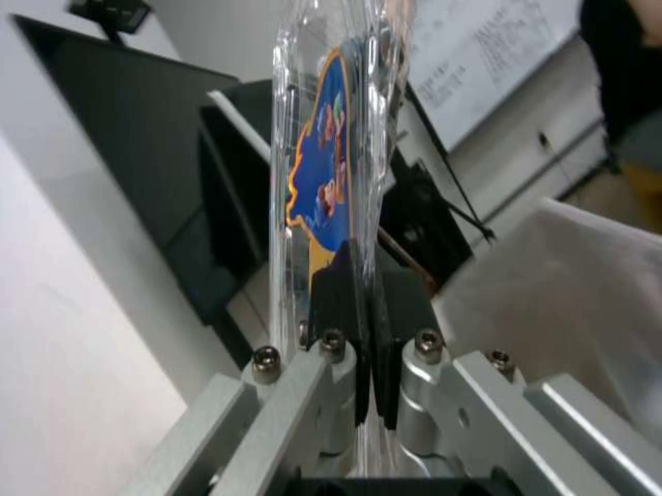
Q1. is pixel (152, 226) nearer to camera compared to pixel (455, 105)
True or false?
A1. true

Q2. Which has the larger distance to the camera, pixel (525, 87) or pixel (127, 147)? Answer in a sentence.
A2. Pixel (525, 87) is the farther one.

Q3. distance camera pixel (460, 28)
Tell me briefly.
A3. Maybe 6.9 ft.

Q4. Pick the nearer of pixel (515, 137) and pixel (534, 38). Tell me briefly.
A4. Should be pixel (534, 38).

